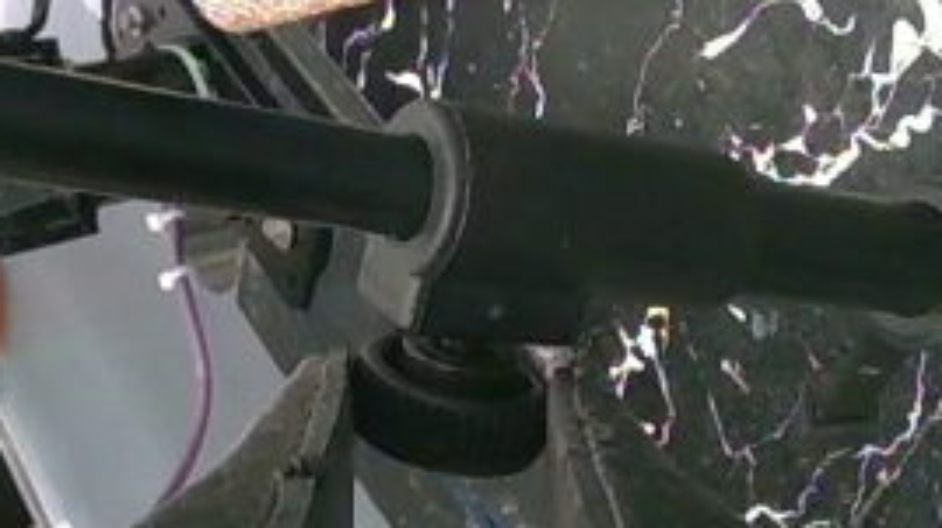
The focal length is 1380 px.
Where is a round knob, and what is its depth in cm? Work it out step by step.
Location: (449, 410)
Endpoints: (438, 474), (455, 342)
Size in pixels = √((455 − 438)² + (474 − 342)²) = 133 px
True size ≈ 1.4 cm
Depth = focal length × true size ÷ size in pixels = 1380 × 1.4 ÷ 133 = 14.5 cm
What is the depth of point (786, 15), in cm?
33.2
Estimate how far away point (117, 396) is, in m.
0.82
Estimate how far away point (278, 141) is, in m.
0.14
